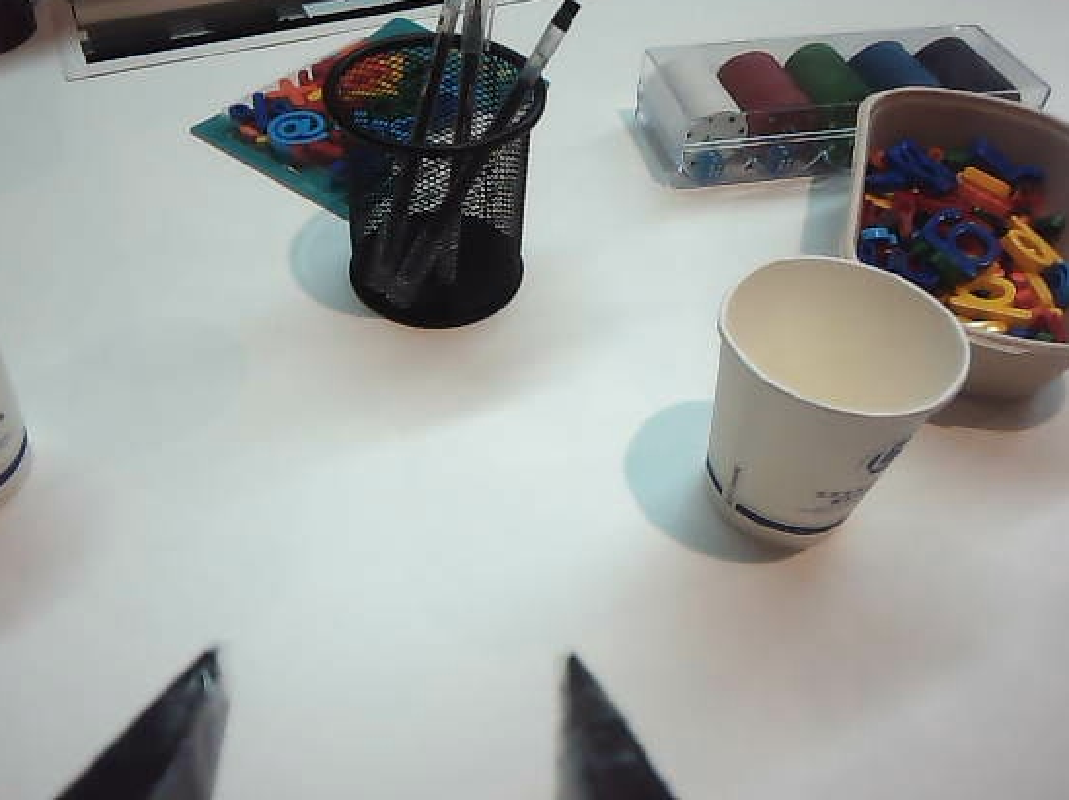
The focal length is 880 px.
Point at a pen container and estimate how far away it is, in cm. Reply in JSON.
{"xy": [433, 197], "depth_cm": 34.9}
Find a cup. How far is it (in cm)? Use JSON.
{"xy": [840, 353], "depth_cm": 32.1}
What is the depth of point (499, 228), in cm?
37.7
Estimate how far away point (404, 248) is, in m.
0.372
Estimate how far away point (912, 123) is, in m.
0.463
